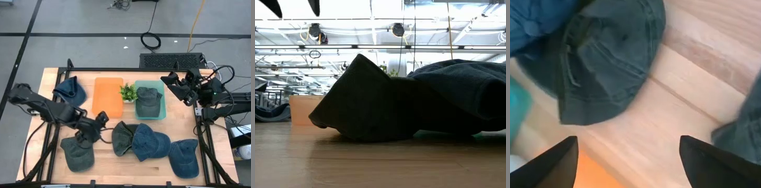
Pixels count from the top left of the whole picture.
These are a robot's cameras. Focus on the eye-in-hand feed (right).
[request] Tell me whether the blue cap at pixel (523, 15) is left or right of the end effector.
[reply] left
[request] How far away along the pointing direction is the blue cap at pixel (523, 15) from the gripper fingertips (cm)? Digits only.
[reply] 15.7
